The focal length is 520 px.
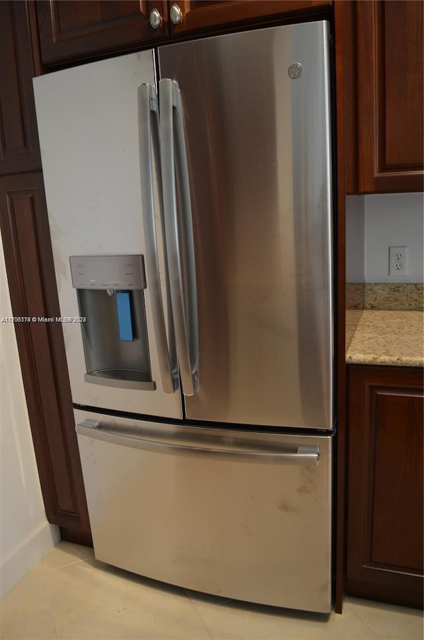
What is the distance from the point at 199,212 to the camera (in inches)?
58.6

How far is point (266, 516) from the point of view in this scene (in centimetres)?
165

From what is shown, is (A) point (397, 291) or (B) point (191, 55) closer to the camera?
(B) point (191, 55)

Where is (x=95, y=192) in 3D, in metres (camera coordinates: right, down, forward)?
(-0.36, -0.40, 1.62)

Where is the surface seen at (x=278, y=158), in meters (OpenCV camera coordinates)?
(0.18, -0.43, 1.39)

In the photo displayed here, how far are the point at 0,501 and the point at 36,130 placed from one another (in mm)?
1364

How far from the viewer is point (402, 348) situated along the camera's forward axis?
1.54 meters

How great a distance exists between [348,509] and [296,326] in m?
0.64

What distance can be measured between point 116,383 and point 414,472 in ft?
3.22

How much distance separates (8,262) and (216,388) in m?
0.94

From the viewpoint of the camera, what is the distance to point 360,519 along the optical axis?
1645mm

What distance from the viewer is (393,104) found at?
150cm

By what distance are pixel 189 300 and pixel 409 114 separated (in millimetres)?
834

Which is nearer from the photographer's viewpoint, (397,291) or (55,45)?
(55,45)

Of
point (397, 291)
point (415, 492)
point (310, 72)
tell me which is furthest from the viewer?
point (397, 291)

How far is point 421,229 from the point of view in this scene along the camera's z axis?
77.1 inches

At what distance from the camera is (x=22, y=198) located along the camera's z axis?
1842 mm

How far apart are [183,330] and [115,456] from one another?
0.59 m

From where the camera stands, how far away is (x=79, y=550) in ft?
7.14

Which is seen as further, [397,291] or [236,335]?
[397,291]

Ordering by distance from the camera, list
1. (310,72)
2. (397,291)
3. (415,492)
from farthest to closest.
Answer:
(397,291) → (415,492) → (310,72)

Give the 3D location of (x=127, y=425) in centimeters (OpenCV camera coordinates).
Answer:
(-29, 37, 179)

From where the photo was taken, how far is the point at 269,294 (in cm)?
148
